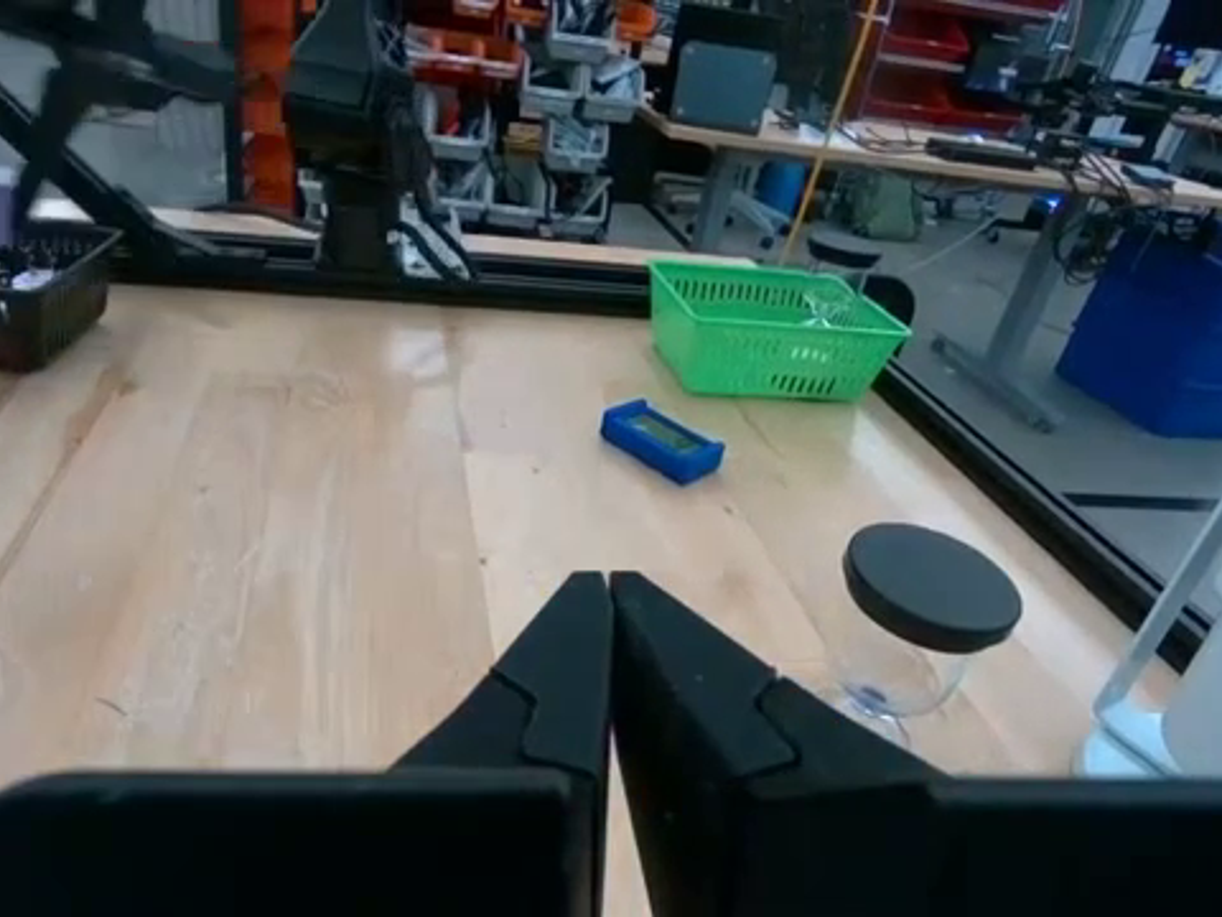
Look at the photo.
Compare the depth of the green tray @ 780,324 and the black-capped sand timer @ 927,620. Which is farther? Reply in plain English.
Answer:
Of the green tray @ 780,324 and the black-capped sand timer @ 927,620, the more remote from the camera is the green tray.
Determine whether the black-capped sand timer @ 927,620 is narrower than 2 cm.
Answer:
no
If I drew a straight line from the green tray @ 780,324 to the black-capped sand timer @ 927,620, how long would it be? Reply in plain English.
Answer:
Between the green tray @ 780,324 and the black-capped sand timer @ 927,620, the distance is 330 mm.
